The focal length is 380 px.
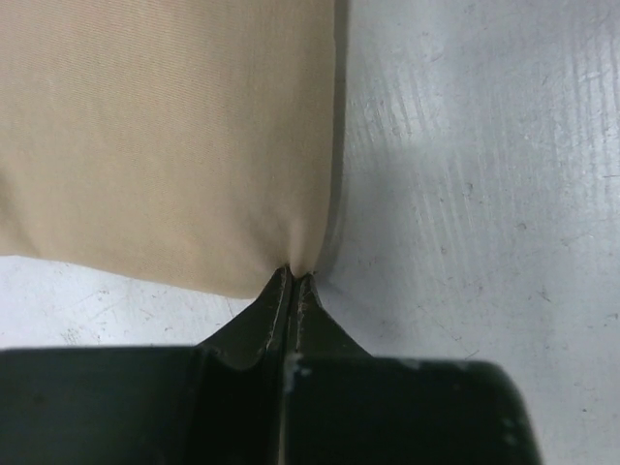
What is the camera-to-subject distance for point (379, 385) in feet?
0.10

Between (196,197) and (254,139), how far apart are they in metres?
0.04

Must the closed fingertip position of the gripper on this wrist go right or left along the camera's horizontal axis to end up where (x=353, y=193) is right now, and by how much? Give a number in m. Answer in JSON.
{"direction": "right", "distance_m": 0.021}

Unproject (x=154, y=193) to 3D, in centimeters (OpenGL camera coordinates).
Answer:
(-6.5, 1.9, -16.2)

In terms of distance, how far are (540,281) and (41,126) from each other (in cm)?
20.9

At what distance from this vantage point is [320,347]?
0.255 ft

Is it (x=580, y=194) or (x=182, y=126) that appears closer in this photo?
(x=580, y=194)

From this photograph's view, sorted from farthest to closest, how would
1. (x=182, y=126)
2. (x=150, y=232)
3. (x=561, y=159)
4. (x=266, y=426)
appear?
1. (x=150, y=232)
2. (x=182, y=126)
3. (x=561, y=159)
4. (x=266, y=426)

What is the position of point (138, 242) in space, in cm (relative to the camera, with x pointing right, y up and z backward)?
(-7.9, -0.3, -17.5)

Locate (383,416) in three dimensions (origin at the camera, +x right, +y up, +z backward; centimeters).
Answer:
(0.6, -1.4, -3.0)

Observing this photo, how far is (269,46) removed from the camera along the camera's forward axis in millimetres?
124

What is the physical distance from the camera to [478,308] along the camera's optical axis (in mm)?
133

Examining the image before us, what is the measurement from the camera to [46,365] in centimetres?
3.3

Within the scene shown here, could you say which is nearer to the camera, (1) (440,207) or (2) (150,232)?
(1) (440,207)

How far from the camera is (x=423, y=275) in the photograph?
0.448 feet

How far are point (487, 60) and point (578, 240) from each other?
61 mm

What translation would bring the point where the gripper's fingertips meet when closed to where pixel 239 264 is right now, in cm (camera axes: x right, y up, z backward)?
(-2.3, 0.5, -1.0)

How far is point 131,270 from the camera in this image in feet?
0.61

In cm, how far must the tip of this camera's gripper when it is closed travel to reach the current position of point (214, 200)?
4.5

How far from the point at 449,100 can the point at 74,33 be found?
0.467ft

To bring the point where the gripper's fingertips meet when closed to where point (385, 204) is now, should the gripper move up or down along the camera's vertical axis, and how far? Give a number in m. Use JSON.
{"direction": "up", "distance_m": 0.028}

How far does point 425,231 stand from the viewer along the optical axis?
13.1 centimetres

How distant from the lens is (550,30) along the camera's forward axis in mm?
102

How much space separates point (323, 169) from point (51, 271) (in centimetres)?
17.6

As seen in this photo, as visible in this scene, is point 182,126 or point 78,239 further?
point 78,239

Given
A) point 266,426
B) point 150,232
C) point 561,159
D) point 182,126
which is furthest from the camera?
point 150,232

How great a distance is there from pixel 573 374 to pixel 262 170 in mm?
129
